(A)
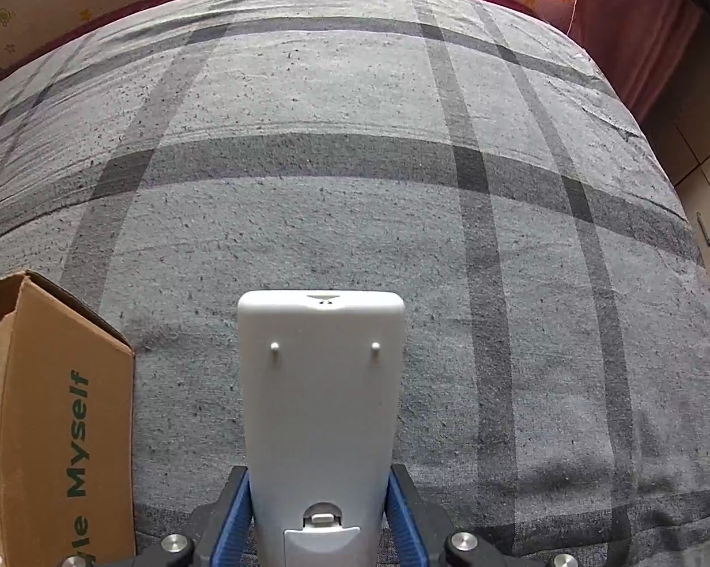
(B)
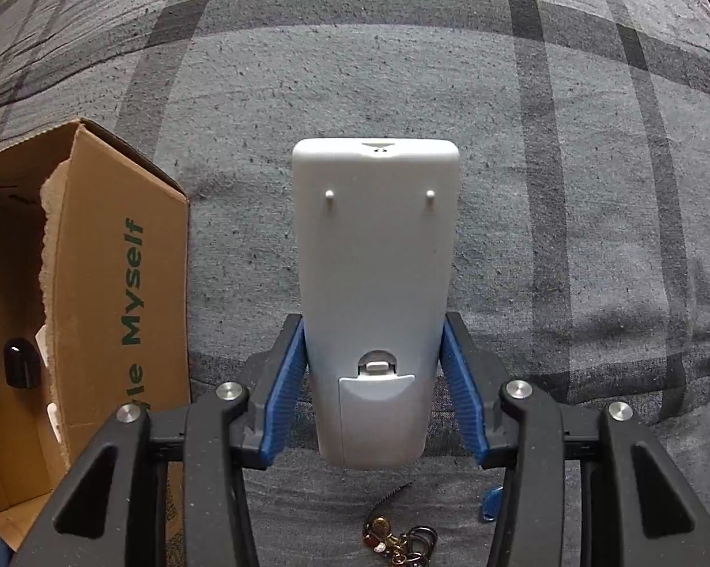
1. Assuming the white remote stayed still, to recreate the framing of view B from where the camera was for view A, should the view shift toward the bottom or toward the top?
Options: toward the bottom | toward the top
toward the bottom
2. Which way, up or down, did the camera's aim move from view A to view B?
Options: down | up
down
